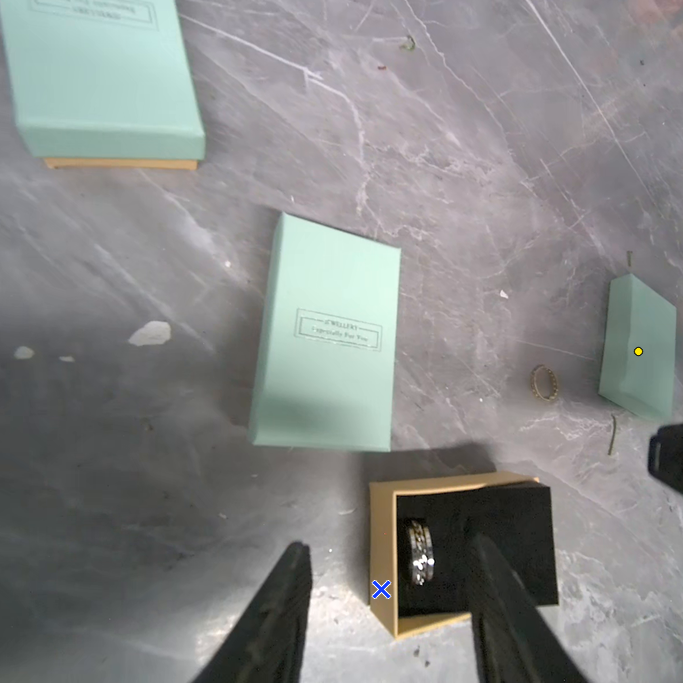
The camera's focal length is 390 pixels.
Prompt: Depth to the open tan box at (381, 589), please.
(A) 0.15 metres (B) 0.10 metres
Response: (A) 0.15 metres

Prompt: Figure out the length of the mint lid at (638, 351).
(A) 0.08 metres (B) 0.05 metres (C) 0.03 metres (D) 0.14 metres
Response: (A) 0.08 metres

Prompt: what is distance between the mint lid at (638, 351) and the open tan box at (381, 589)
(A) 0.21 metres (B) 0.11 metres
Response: (A) 0.21 metres

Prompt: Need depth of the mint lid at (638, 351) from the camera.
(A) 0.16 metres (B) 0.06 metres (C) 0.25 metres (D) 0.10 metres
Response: (C) 0.25 metres

